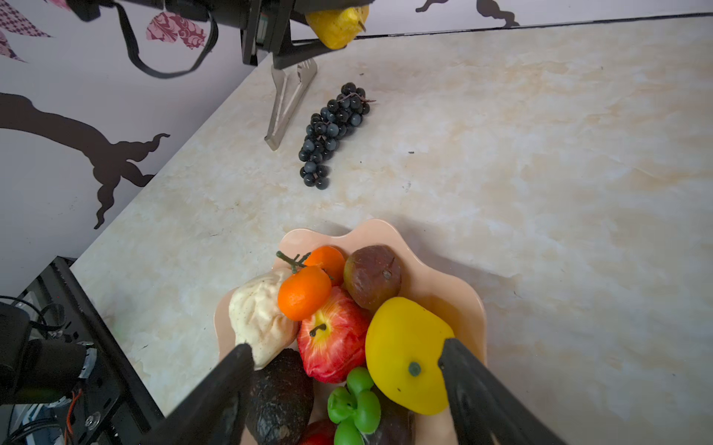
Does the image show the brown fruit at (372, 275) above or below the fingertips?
Above.

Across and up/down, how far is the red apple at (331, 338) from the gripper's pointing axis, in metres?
Left by 0.009 m and down by 0.083 m.

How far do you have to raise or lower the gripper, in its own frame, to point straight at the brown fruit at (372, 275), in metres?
Down by 0.048 m.

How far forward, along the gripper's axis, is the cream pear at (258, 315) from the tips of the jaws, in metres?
0.081 m.

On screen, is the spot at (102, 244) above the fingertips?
Yes.

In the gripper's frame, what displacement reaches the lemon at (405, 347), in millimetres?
Right by 37 mm, down by 49 mm and forward by 38 mm.

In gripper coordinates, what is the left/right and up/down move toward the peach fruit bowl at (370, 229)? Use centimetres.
Right by 2.7 cm and down by 3.7 cm.

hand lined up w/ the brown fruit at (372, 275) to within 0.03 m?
No.

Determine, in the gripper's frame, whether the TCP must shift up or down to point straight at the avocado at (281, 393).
Down.

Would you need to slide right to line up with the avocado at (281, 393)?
No.

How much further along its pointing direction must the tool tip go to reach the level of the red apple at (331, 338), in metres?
0.070 m.

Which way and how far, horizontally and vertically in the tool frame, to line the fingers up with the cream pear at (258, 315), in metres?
Left by 0.067 m and down by 0.071 m.

